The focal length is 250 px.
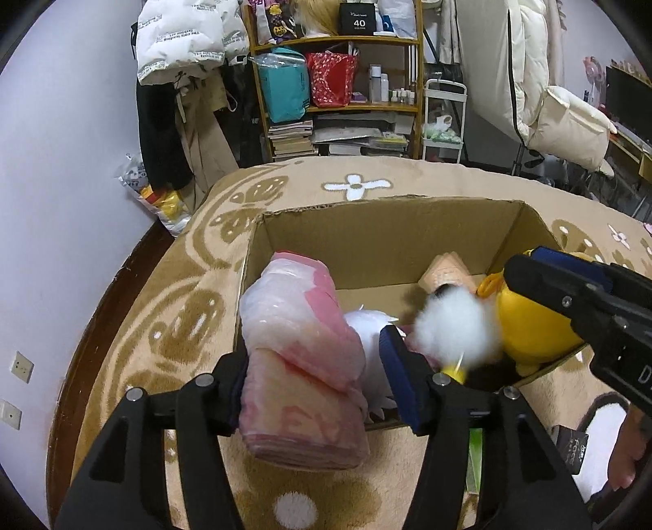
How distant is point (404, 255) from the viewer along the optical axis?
0.739 feet

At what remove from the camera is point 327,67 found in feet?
2.558

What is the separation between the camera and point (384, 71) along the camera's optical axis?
0.931 m

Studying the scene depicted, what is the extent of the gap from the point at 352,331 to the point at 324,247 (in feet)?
0.349

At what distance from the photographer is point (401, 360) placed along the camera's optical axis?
0.088 metres

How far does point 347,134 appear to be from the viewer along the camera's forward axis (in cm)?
102.4

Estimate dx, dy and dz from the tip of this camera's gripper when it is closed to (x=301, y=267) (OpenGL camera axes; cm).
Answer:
(-1.2, 3.4, -1.1)

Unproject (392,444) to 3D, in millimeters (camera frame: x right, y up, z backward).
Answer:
(56, -144, -161)

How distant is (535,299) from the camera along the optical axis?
0.086 m

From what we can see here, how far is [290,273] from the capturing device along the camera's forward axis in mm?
133

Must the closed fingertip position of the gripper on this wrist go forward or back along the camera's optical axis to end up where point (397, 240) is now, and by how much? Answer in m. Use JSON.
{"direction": "forward", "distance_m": 0.080}

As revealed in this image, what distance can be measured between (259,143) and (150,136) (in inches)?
20.18

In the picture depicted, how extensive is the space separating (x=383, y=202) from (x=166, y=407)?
0.180m

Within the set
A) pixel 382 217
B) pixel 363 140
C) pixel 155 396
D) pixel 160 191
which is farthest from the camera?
pixel 363 140

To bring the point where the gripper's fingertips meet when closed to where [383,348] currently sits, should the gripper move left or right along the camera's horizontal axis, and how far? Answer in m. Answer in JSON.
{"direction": "right", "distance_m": 0.028}

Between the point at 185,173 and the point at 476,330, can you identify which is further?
the point at 185,173

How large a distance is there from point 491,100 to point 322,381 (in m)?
1.032

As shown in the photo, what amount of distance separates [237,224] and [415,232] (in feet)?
0.922

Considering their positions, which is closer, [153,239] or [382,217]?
[382,217]

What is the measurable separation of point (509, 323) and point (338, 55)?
42.22 inches

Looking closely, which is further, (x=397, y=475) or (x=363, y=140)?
(x=363, y=140)

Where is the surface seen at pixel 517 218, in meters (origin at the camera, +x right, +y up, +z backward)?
(0.192, 0.047, -0.189)

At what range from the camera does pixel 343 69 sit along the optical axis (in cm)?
78.6

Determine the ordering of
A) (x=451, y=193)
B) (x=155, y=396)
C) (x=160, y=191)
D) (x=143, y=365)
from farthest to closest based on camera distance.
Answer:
(x=160, y=191)
(x=451, y=193)
(x=143, y=365)
(x=155, y=396)

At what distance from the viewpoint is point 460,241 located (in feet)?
0.705

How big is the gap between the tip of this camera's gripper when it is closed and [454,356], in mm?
87

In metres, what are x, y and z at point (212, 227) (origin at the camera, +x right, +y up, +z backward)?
(-0.184, 0.065, -0.389)
